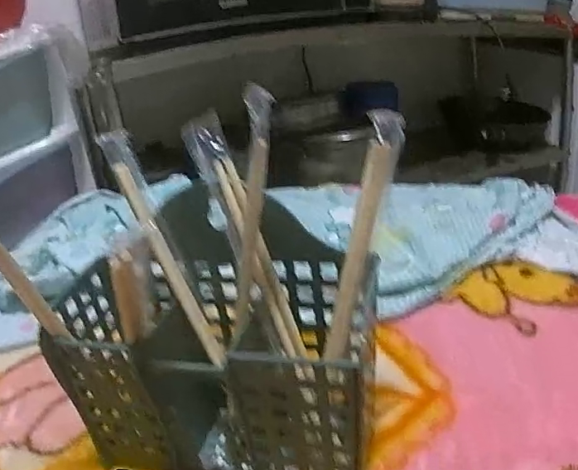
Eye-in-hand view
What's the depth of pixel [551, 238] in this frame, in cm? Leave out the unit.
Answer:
50
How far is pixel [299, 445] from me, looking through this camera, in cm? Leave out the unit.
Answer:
24
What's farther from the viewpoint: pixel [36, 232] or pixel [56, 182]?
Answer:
pixel [56, 182]
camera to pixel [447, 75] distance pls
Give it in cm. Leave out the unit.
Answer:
147
